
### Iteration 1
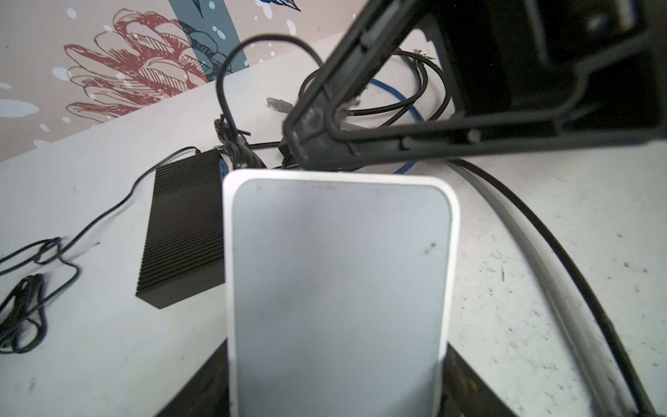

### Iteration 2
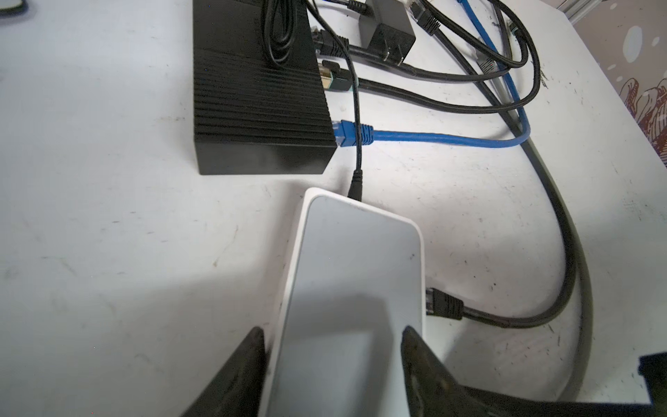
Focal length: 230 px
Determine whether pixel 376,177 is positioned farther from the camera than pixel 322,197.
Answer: Yes.
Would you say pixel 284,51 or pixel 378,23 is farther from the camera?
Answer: Pixel 378,23.
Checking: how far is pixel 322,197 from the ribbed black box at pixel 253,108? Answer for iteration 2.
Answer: 51 mm.
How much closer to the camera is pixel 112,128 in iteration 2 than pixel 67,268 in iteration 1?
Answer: 110 mm.
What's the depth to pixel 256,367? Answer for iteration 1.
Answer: 68 mm.
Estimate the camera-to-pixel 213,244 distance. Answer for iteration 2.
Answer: 109 mm.
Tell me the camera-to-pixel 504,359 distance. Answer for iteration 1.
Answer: 145 mm.
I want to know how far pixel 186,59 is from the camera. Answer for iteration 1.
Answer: 434 mm.
